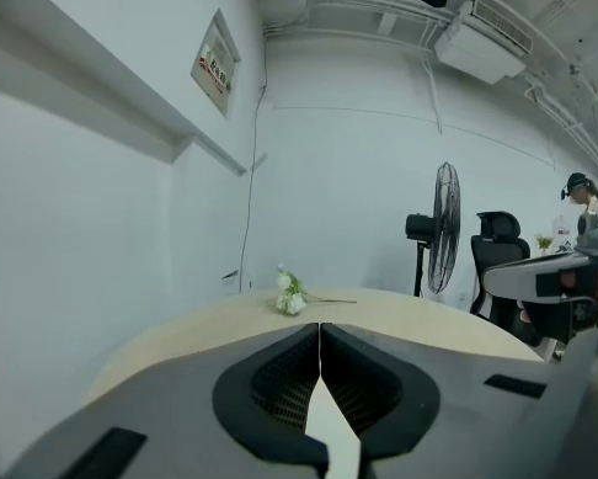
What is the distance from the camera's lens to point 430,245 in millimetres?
1005

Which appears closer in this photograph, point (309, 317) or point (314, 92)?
point (309, 317)

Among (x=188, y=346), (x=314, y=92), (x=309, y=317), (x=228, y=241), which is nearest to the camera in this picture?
(x=188, y=346)

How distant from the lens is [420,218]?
3.324ft

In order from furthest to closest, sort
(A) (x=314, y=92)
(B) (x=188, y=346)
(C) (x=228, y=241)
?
(A) (x=314, y=92) → (C) (x=228, y=241) → (B) (x=188, y=346)

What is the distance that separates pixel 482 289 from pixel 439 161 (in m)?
1.298

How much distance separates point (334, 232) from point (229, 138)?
111.3cm

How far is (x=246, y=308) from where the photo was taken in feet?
2.096

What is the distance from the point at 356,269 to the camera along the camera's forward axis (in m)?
1.645

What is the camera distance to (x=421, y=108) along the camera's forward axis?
1.453 metres

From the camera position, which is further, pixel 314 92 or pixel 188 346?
pixel 314 92

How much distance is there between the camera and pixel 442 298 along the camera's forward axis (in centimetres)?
160.7

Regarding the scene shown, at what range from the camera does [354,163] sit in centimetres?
156.5

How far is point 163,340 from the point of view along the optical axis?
15.72 inches

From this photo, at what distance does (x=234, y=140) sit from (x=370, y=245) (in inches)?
55.57

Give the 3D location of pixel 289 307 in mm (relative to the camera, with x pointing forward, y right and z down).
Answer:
(572, -31, 215)

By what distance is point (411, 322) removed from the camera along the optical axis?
505 millimetres

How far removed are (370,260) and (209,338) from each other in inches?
58.72

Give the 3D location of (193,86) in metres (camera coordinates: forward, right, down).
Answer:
(0.654, -0.506, -0.698)

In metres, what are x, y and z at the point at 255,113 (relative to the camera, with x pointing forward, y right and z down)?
(1.510, -0.426, -1.160)

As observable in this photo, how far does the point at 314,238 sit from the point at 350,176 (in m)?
0.649

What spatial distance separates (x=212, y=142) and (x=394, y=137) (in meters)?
1.593

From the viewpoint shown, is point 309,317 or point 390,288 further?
point 390,288
